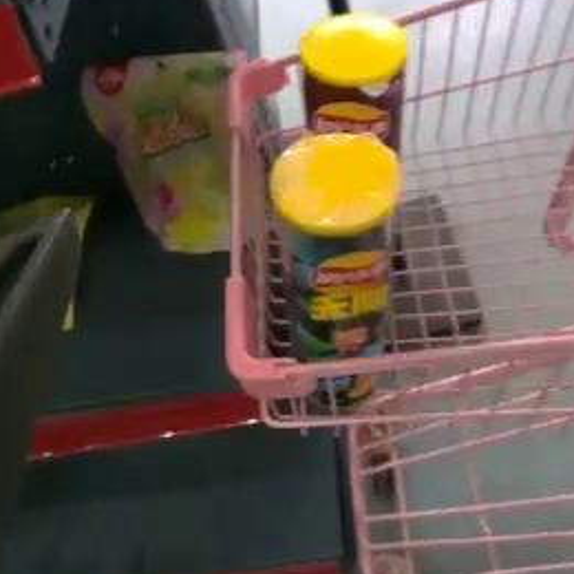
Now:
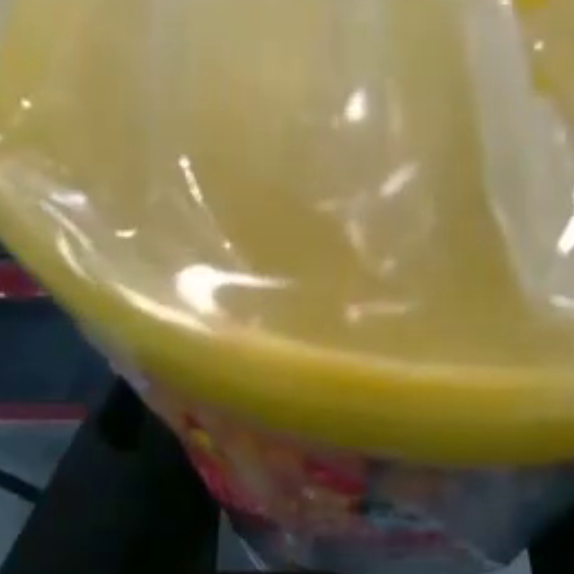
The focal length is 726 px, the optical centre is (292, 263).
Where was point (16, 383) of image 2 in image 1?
[69, 570]
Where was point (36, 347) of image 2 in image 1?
[88, 530]
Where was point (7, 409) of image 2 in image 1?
out of view
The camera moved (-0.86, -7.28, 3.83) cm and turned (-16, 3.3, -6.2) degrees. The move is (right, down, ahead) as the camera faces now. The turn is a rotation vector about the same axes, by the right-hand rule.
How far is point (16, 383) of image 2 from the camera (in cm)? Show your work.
Same point in image 1: (69, 570)
Lens distortion: small
Without the rotation = (69, 570) rotated by (16, -3.3, 6.2) degrees = (20, 329)
Parallax in y = 329 - 383 = -54 px
Pixels from centre = 329 - 263 = 66 px
Depth = (focal length · move down - pixels from centre · move ahead) / parallax = (726 · (-7.28) - 66 · 3.83) / (-54) = (-5285.28 - 252.78) / (-54) = -5538.06 / (-54) = 102.6 cm
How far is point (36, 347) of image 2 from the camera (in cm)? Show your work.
Same point in image 1: (88, 530)
Lens distortion: small
Without the rotation = (88, 530) rotated by (16, -3.3, 6.2) degrees = (39, 295)
Parallax in y = 295 - 347 = -52 px
Pixels from centre = 295 - 263 = 32 px
Depth = (focal length · move down - pixels from centre · move ahead) / parallax = (726 · (-7.28) - 32 · 3.83) / (-52) = (-5285.28 - 122.56) / (-52) = -5407.84 / (-52) = 104.0 cm
